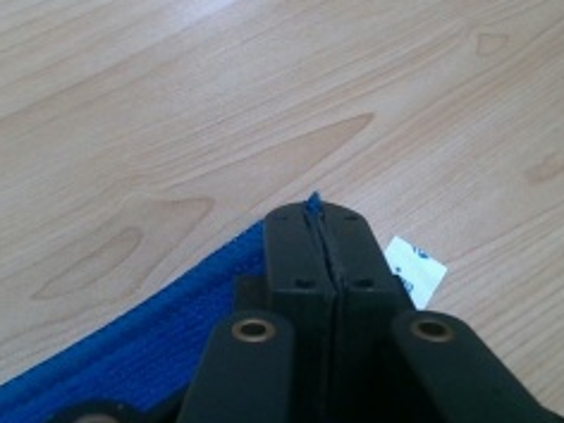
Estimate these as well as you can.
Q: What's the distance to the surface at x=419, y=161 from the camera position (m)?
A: 0.194
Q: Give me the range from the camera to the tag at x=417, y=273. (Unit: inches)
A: 6.8
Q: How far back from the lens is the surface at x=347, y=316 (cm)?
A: 7.9
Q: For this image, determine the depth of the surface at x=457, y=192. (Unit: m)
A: 0.190
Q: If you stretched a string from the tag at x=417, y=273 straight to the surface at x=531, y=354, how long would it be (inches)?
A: 1.7
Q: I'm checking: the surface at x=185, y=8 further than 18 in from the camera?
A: no
